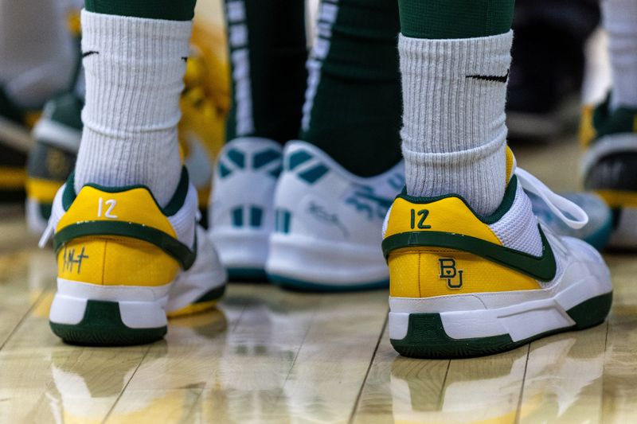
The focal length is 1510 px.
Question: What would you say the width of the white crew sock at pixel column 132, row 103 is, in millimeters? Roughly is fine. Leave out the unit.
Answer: 70

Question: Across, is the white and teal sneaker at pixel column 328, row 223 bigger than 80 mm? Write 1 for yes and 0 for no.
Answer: 1

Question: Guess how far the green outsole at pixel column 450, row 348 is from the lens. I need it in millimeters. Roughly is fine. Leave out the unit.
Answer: 1093

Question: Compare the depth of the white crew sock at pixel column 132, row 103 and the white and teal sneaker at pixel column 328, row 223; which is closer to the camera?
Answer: white crew sock

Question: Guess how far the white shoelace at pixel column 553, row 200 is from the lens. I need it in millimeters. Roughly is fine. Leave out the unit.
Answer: 1181

